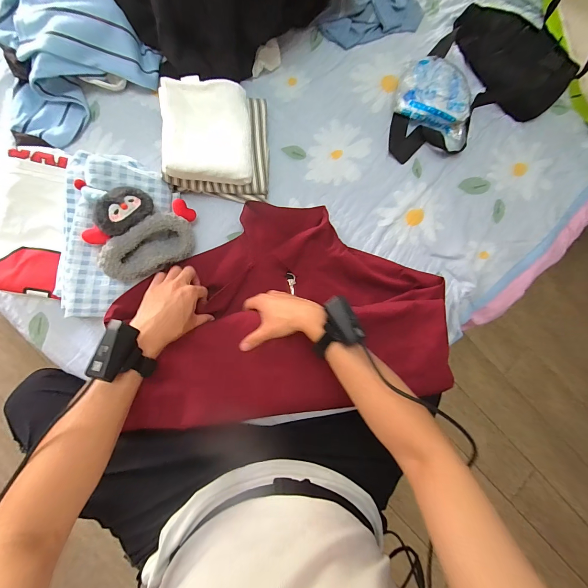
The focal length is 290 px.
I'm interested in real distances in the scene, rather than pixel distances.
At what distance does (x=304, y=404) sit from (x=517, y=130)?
814 mm

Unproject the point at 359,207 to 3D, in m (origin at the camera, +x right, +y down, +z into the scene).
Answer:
(0.143, -0.189, 0.643)

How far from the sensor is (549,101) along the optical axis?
0.691 metres

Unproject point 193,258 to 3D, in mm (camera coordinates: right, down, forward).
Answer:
(-195, -68, 570)

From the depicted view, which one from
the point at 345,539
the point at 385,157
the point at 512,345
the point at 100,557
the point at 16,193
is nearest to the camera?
the point at 345,539

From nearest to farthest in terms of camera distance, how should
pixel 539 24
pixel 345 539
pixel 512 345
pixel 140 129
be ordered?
pixel 345 539 → pixel 140 129 → pixel 539 24 → pixel 512 345

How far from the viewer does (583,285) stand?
1.043 meters

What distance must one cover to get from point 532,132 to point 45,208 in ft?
3.477

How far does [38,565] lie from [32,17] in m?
0.800

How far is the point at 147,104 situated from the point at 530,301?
4.306 feet

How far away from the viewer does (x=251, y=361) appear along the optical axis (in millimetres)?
581

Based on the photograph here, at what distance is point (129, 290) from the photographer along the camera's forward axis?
498 mm

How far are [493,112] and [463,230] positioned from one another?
0.998 feet

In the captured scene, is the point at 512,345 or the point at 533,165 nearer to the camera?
the point at 533,165

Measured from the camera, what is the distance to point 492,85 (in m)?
0.696

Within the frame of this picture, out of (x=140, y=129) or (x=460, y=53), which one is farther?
(x=460, y=53)

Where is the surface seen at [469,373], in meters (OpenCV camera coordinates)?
(0.605, 0.273, 1.015)

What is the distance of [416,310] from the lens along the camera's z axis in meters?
0.570

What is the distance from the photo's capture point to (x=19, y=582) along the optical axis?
0.245m

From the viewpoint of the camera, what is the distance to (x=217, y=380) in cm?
55.3

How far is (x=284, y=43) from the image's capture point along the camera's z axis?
650 millimetres

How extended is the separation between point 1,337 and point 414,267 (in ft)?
3.848

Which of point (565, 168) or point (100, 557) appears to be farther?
point (100, 557)
